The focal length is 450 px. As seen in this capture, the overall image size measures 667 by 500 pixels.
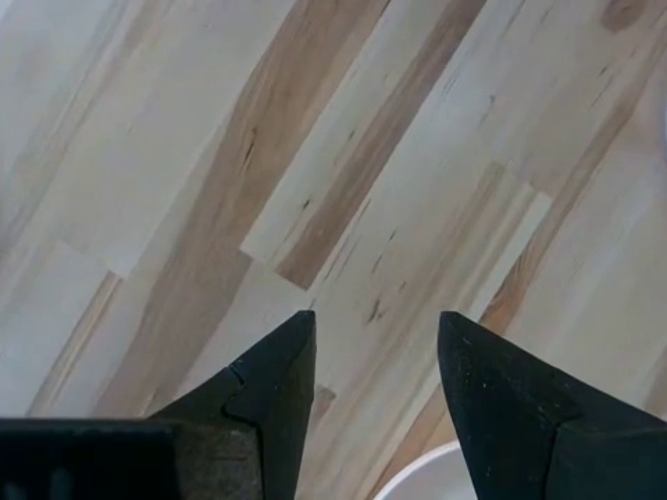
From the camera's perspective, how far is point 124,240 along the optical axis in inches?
9.85

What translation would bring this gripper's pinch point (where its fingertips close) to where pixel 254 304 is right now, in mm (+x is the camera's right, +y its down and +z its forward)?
(-55, 10, 139)

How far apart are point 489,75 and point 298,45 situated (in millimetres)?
105

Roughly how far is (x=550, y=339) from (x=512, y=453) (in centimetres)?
19.5

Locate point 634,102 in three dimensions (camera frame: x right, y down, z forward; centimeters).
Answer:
(16.3, -8.0, 23.9)

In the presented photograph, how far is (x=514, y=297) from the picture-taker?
0.243 m

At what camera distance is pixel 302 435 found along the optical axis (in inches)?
3.47

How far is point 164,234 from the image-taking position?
9.81 inches

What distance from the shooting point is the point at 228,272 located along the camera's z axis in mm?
248

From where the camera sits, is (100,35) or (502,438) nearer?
(502,438)

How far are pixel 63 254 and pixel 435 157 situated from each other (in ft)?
0.697

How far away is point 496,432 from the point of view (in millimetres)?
75

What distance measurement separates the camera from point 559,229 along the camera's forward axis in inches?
9.50

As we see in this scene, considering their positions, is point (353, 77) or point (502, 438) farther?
point (353, 77)

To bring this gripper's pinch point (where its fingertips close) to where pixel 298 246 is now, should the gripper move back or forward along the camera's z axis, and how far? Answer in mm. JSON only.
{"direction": "forward", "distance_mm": 138}

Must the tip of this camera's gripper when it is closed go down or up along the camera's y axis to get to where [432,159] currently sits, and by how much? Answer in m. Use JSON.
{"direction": "up", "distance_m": 0.069}

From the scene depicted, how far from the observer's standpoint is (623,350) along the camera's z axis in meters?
0.241

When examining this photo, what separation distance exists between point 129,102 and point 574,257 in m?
0.258

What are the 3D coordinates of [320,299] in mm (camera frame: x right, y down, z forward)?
(-7, 27, 247)

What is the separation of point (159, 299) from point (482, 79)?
0.701ft

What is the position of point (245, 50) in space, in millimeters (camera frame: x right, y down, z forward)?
(-48, -109, 246)

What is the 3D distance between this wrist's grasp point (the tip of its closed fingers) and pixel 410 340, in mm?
142

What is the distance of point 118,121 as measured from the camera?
0.818 feet

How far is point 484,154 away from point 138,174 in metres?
0.190

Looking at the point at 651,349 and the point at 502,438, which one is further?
the point at 651,349
